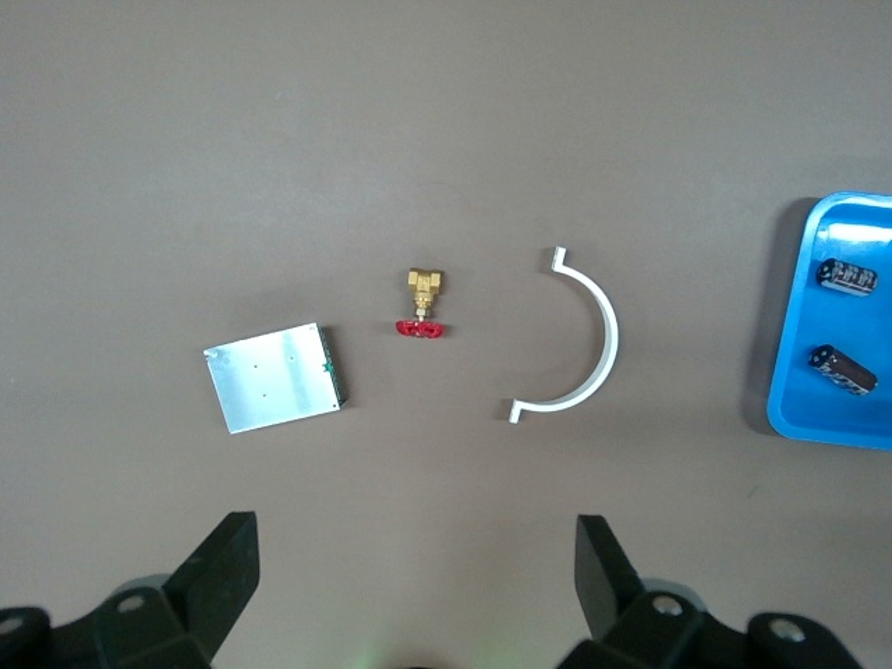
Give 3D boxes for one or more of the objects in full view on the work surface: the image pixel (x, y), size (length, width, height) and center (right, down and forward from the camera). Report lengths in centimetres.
- white curved handle: [608, 357], [19.3, 9.6, 2.5], [13.7, 1.2, 59.4] cm

